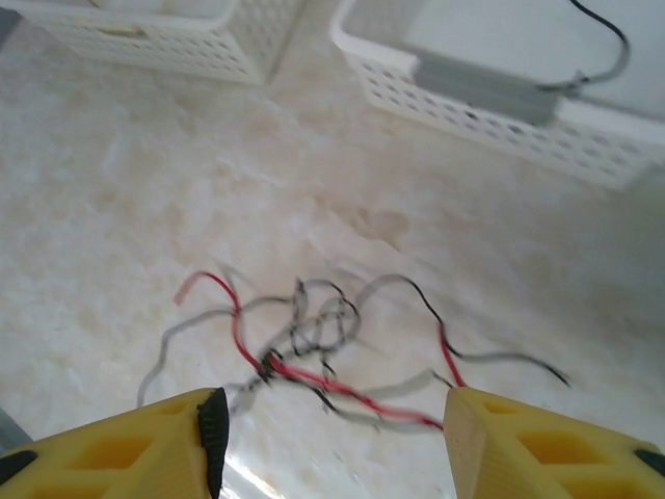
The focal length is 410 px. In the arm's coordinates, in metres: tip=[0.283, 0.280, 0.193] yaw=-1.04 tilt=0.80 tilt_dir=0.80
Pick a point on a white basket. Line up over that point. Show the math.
White basket: pixel (604, 145)
Going straight down, the gripper lands at: (408, 395)
Gap right in the picture ≈ 0.119 m
Gap up in the picture ≈ 0.130 m
Picture right, in the arm's axes = (cos(yaw), sin(yaw)) = (cos(-1.04), sin(-1.04)) = (0.506, -0.862)
Picture up, in the arm's axes = (-sin(yaw), cos(yaw)) = (0.862, 0.506)
Move = gap right × picture right + gap up × picture up = 0.119 × (0.506, -0.862) + 0.130 × (0.862, 0.506) = (0.172, -0.037) m
Target = tip + move = (0.283, 0.280) + (0.172, -0.037) = (0.455, 0.243) m
Distance to move = √(0.172² + (-0.037)²) = 0.176 m
Lined up to begin with (within 0.02 m)? 0.176 ≥ 0.02, so no
